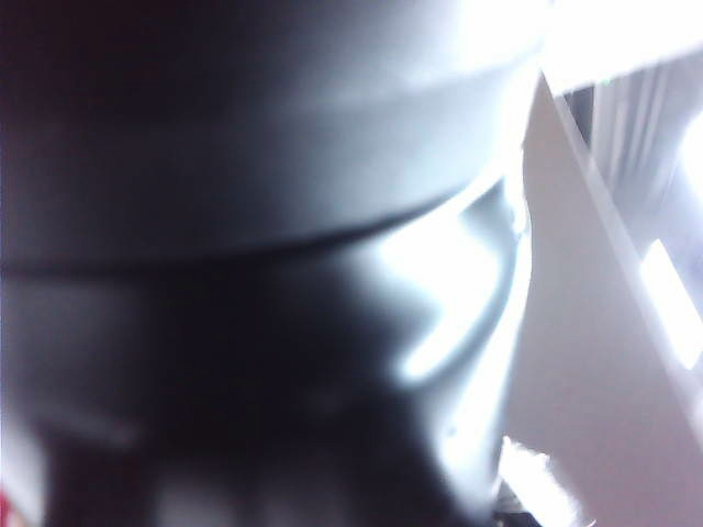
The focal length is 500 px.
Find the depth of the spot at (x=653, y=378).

48.2cm

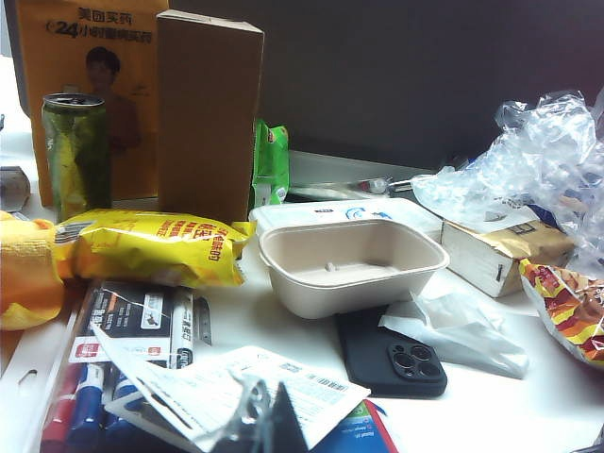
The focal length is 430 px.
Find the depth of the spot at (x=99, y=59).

48.5cm

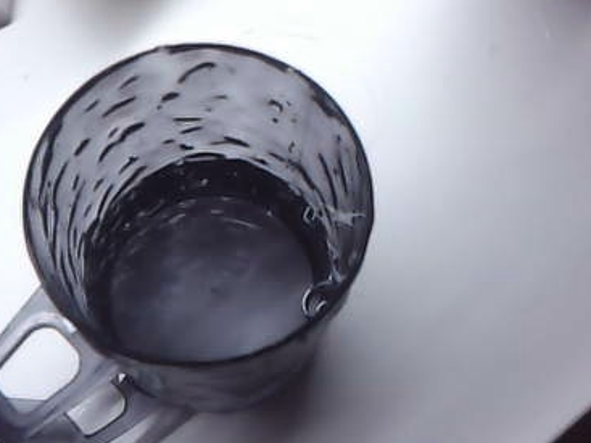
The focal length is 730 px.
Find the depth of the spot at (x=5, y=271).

24.7cm

